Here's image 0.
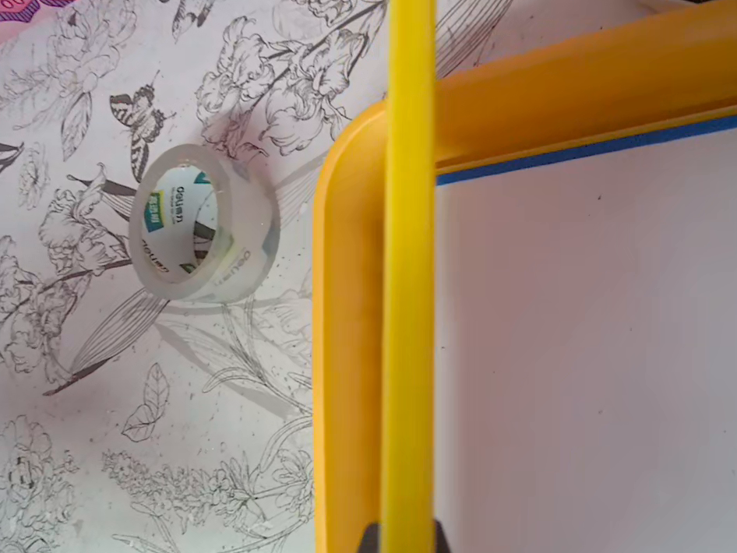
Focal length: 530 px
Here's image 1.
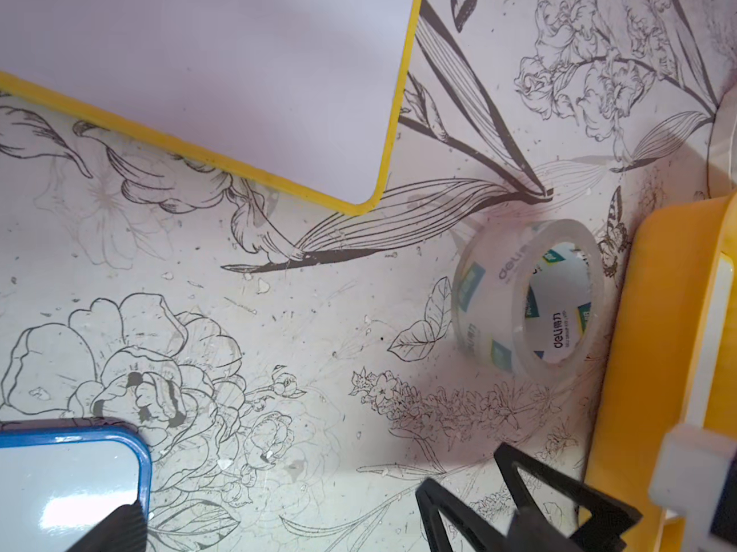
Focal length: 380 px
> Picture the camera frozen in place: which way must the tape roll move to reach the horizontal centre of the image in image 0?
Right
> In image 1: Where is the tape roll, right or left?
Right
